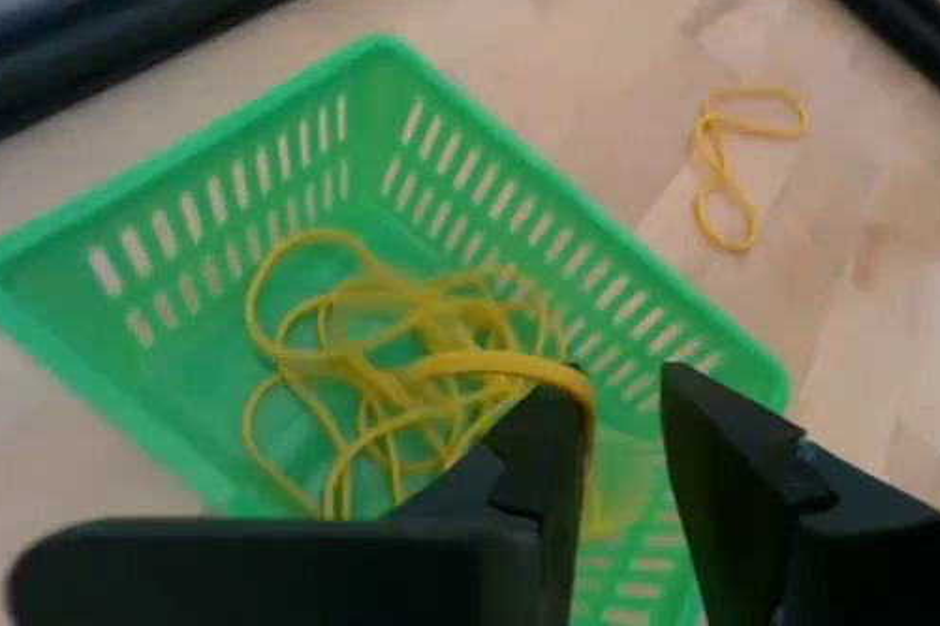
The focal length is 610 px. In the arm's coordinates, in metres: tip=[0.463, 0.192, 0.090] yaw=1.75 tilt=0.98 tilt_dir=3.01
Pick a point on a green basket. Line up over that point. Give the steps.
Green basket: pixel (155, 258)
Going straight down, the gripper lands at: (476, 505)
Error right in the picture ≈ -0.090 m
Error up in the picture ≈ 0.037 m
Picture right, in the arm's axes = (cos(yaw), sin(yaw)) = (cos(1.75), sin(1.75)) = (-0.178, 0.984)
Picture up, in the arm's axes = (-sin(yaw), cos(yaw)) = (-0.984, -0.178)
Move = error right × picture right + error up × picture up = -0.090 × (-0.178, 0.984) + 0.037 × (-0.984, -0.178) = (-0.020, -0.095) m
Goal = tip + move = (0.463, 0.192) + (-0.020, -0.095) = (0.443, 0.097) m
Distance to move = √((-0.020)² + (-0.095)²) = 0.097 m
Already lined up (within 0.02 m)? 0.097 ≥ 0.02, so no
